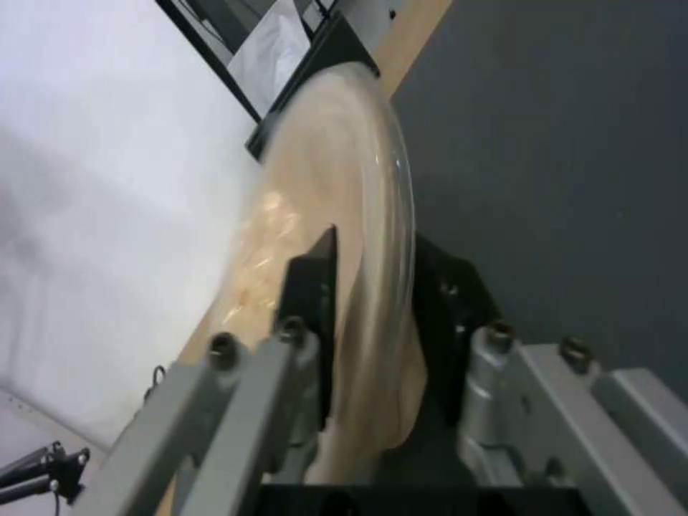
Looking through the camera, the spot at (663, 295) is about 4 inches away.
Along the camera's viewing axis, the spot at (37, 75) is 20 inches out.
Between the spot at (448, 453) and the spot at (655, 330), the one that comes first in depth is the spot at (655, 330).
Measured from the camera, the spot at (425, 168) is 11 inches away.
